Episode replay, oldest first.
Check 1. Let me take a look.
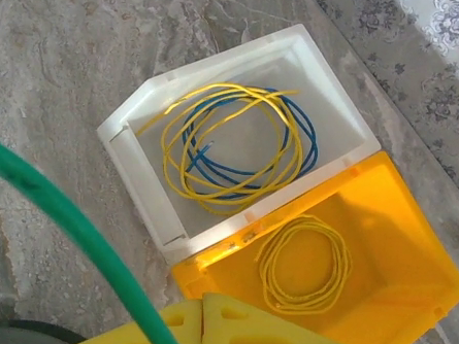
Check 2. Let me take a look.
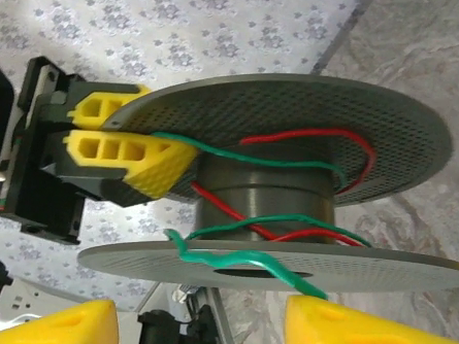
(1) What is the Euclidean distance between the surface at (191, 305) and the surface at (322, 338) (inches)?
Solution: 29
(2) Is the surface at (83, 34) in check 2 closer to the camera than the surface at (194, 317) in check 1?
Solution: no
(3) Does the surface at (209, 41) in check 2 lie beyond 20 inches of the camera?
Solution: yes
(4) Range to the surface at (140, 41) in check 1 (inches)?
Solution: 15
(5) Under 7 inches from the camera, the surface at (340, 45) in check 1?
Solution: no
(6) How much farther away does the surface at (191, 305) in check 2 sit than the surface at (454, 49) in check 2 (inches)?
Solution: 10
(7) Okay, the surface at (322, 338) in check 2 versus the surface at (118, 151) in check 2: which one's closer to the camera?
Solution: surface at (322, 338) in check 2
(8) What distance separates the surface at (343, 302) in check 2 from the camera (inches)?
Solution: 19
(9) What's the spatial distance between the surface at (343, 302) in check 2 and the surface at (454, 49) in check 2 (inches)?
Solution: 13
